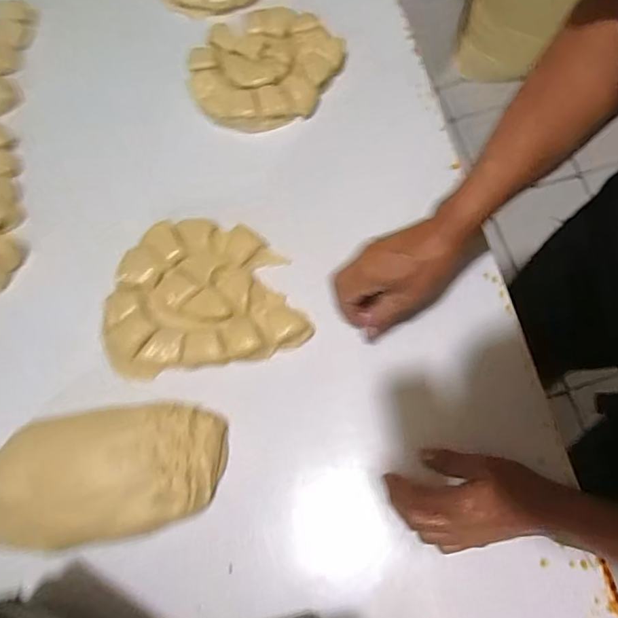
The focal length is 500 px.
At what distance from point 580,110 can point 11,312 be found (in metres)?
0.644

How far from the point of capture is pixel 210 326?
0.577m

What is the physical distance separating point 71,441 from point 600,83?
1.841 ft

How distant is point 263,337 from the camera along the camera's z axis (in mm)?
557

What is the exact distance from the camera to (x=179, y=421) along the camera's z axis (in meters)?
0.513

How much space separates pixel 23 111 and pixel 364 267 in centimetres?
53.7

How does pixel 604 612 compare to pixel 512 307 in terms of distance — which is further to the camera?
pixel 512 307

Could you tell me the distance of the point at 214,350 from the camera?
1.856ft

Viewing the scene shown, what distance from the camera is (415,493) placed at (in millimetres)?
455

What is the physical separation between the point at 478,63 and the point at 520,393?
4.371 ft

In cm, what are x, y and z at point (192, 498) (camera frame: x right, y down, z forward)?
(-11.5, 19.2, 50.3)

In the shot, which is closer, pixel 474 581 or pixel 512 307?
pixel 474 581

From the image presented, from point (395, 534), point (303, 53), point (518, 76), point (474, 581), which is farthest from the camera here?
point (518, 76)

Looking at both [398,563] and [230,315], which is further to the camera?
[230,315]

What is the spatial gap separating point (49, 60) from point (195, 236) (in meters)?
0.390

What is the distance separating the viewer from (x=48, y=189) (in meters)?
0.711

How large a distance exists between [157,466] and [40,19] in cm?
67.8

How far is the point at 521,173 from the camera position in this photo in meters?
0.425

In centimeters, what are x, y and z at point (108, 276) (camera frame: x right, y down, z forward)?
(-25.2, -3.6, 69.1)

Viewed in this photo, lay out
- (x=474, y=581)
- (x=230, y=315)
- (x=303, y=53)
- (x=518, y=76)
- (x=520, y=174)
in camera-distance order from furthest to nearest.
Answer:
1. (x=518, y=76)
2. (x=303, y=53)
3. (x=230, y=315)
4. (x=474, y=581)
5. (x=520, y=174)

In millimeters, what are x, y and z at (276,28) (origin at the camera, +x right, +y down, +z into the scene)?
(-37, -365, 717)

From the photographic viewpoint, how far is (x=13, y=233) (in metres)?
0.675

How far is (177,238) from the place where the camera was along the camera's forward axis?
62.3 cm
